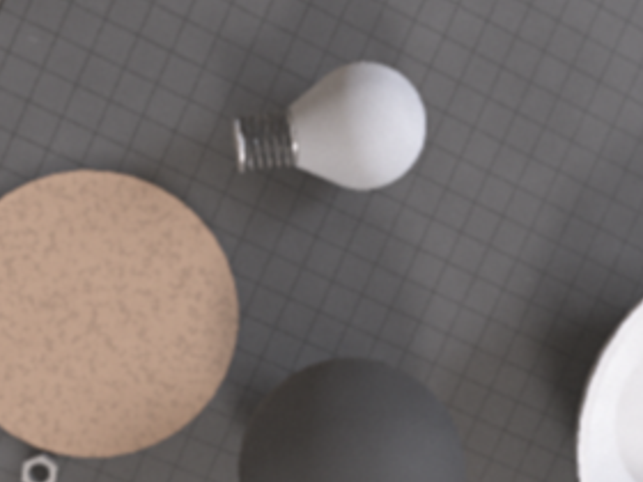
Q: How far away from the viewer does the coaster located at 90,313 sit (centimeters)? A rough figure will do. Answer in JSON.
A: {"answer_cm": 28}
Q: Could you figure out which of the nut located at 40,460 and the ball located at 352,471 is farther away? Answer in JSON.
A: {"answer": "nut"}
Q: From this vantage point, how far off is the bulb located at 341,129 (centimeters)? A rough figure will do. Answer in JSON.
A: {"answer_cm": 26}
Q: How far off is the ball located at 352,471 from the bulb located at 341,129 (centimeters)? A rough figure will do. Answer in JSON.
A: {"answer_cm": 10}
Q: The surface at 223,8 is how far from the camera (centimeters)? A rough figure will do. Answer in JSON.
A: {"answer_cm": 29}
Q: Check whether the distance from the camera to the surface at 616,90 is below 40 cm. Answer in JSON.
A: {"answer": true}
